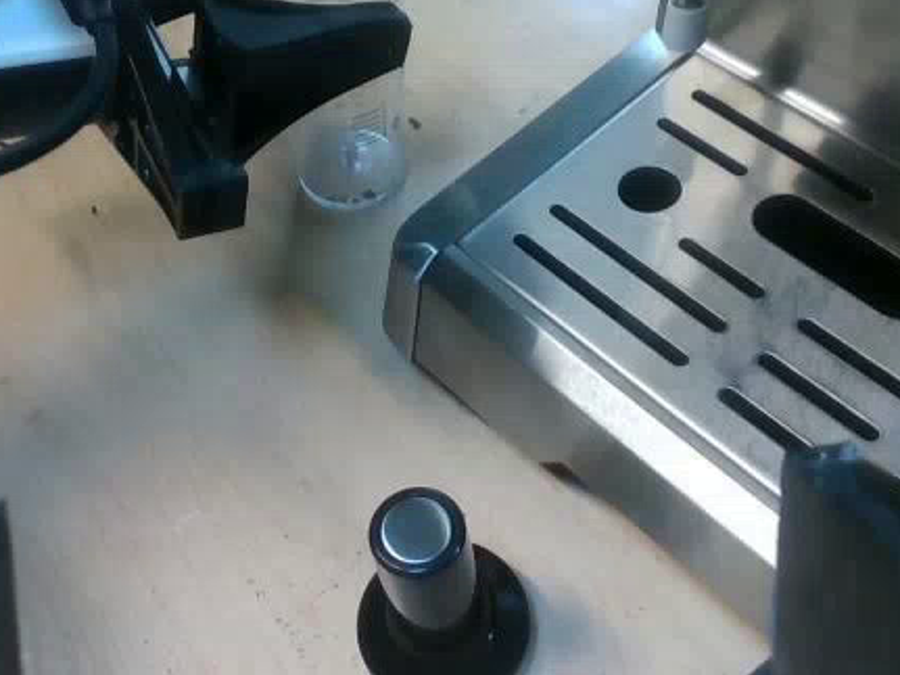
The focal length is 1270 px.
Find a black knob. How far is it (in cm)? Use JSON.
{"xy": [429, 584], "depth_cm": 31.8}
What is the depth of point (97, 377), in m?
0.449
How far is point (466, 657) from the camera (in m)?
0.353
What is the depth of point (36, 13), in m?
0.341
